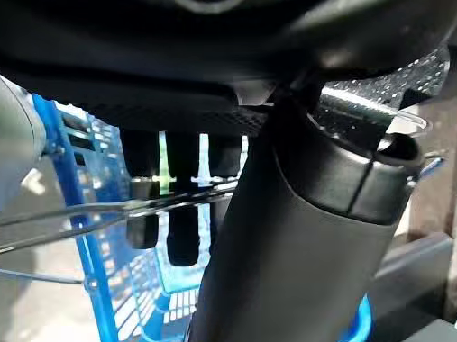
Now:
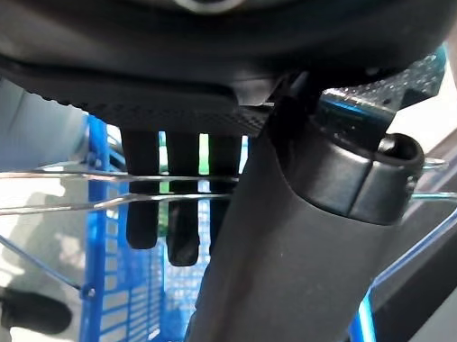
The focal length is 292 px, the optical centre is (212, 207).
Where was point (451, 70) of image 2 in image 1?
hidden
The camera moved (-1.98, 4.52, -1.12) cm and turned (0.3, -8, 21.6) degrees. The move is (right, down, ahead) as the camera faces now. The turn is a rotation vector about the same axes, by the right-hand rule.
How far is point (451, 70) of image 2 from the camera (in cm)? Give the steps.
In image 1: hidden, so can't triangulate
Depth: about 85.7 cm
